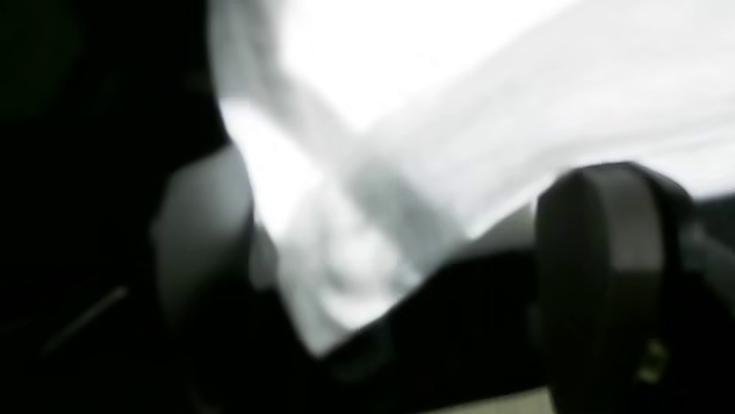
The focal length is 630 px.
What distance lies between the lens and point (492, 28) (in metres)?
0.14

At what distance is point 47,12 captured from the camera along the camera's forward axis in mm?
149

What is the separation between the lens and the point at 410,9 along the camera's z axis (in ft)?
0.45

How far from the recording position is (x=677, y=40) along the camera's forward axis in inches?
5.50

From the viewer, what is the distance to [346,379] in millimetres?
179

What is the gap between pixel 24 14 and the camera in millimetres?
149

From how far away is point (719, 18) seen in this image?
0.14 meters

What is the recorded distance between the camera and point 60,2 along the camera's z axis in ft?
0.48
